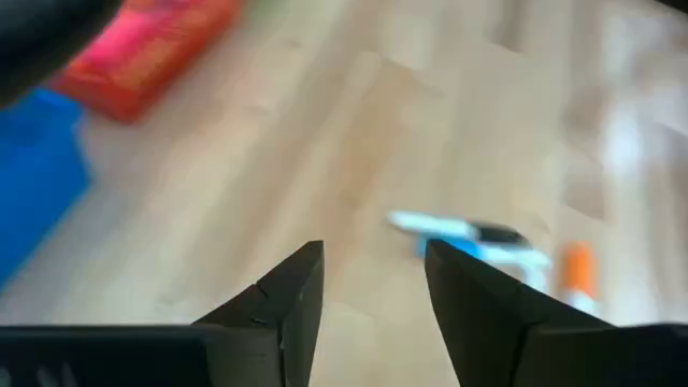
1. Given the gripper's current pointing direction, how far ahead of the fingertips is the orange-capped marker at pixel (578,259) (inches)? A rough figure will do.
Looks like 4in.
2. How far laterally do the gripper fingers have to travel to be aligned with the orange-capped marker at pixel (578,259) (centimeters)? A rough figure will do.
Estimate: 14cm to the right.
